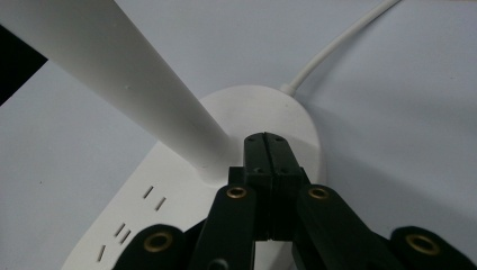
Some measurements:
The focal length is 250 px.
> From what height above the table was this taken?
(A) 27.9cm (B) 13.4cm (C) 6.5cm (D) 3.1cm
B
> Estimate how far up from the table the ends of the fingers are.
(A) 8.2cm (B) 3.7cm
B
